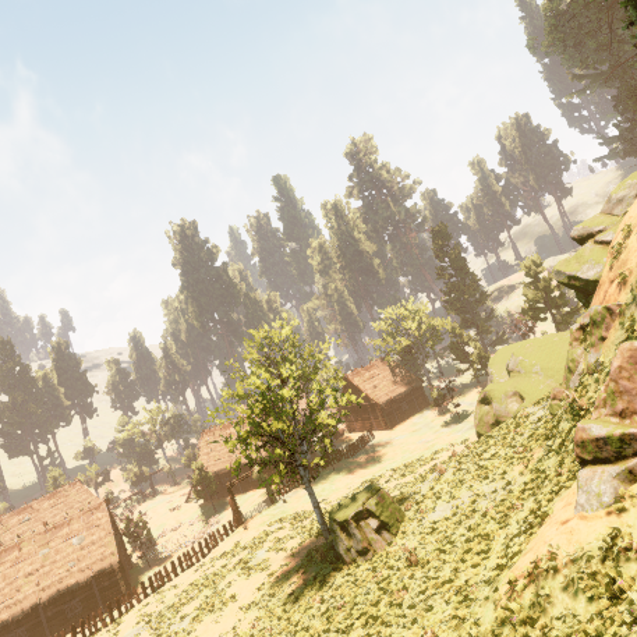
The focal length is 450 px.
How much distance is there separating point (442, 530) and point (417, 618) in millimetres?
5014

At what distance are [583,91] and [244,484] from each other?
262 ft

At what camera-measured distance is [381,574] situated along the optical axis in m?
18.6

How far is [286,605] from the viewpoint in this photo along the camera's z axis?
21.6 meters

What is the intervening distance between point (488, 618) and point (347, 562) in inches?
409

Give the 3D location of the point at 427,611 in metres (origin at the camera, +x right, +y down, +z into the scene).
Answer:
(3.27, 8.90, 14.25)

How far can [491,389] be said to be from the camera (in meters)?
30.7

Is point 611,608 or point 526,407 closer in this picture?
point 611,608

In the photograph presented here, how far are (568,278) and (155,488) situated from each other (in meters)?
77.1

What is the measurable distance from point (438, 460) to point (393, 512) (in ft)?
44.5

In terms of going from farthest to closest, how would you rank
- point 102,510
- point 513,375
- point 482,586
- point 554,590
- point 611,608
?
point 102,510 → point 513,375 → point 482,586 → point 554,590 → point 611,608

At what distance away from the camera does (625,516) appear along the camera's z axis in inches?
414

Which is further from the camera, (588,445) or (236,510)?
(236,510)

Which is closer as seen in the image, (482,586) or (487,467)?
(482,586)

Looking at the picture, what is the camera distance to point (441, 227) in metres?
69.4

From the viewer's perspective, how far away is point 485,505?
60.5ft

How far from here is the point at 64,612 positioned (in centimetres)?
3597

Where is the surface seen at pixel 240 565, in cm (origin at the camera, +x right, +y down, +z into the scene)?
(-519, 1603, 2965)

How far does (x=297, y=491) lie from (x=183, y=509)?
22781 millimetres

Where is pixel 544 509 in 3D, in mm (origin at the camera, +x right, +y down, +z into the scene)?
(6641, 5610, 13863)

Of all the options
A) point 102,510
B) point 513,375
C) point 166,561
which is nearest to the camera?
point 513,375

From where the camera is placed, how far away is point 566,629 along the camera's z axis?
32.0 ft

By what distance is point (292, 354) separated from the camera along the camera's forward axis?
44116 mm
